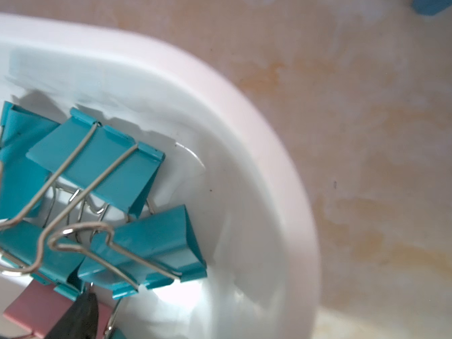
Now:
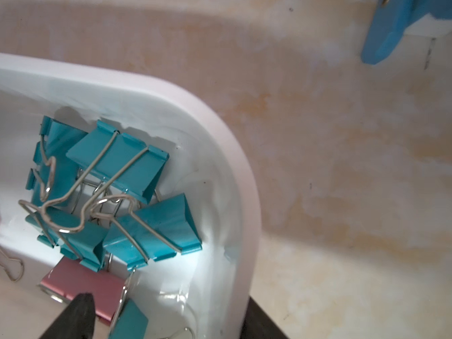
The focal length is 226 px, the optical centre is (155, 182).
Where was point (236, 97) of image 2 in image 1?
[238, 68]
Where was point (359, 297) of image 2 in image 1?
[393, 324]
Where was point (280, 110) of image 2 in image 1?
[296, 85]
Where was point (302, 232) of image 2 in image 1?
[322, 244]
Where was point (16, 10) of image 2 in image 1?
out of view
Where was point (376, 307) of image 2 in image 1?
[415, 336]
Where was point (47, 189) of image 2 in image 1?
moved
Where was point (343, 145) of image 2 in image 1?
[380, 130]
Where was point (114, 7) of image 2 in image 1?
out of view
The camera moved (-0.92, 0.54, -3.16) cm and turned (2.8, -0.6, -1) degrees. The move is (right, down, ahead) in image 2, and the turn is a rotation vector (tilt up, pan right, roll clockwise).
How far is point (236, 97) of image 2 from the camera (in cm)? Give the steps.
Same point in image 1: (238, 68)
Lens distortion: small, but non-square pixels can throw off triangulation
Depth by eye ≈ 13.9 cm
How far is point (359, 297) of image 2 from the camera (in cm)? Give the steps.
Same point in image 1: (393, 324)
Lens distortion: small, but non-square pixels can throw off triangulation
Depth by eye ≈ 13.0 cm
